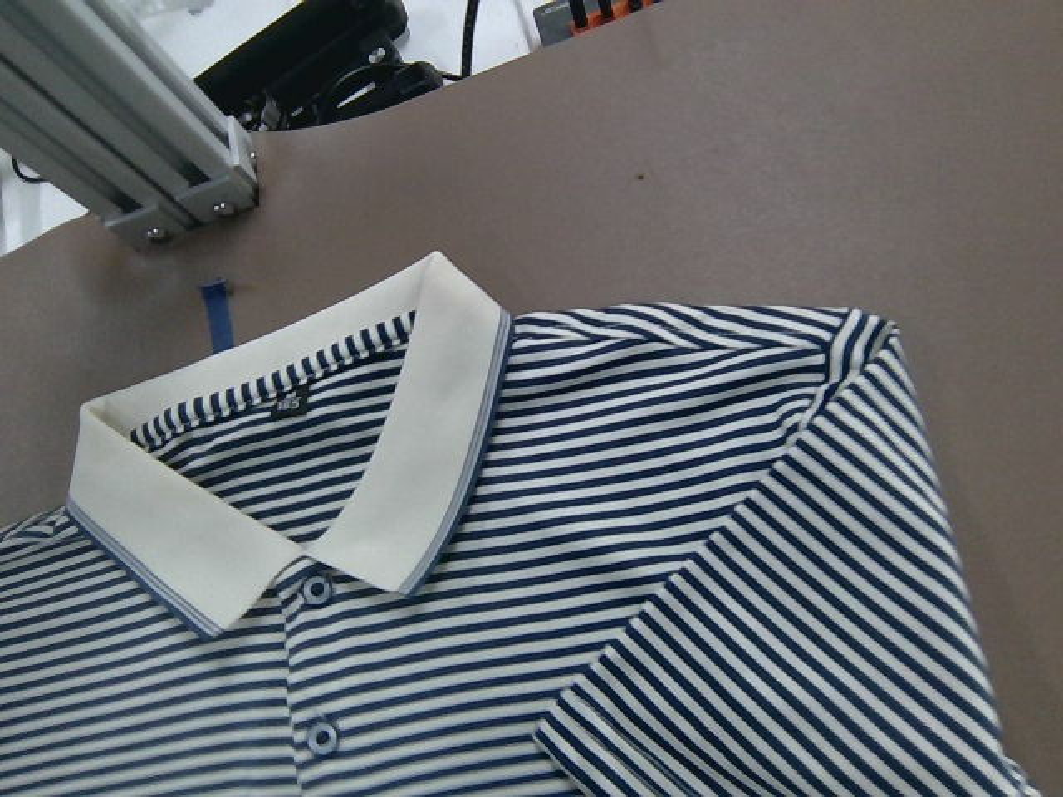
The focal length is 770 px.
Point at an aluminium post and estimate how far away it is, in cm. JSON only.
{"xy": [117, 135], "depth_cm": 28.6}
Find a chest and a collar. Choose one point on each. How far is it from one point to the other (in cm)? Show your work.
Chest: pixel (482, 664), depth ≈ 25.7 cm
Collar: pixel (283, 482), depth ≈ 29.6 cm
Gap across the image ≈ 9.8 cm
Depth gap = 29.6 − 25.7 = 3.9 cm
Straight-line distance = √(gap across the image² + depth gap²) = √(9.8² + 3.9²) = 10.5 cm
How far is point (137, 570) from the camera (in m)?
0.287
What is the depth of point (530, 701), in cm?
25.0
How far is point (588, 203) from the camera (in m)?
0.305
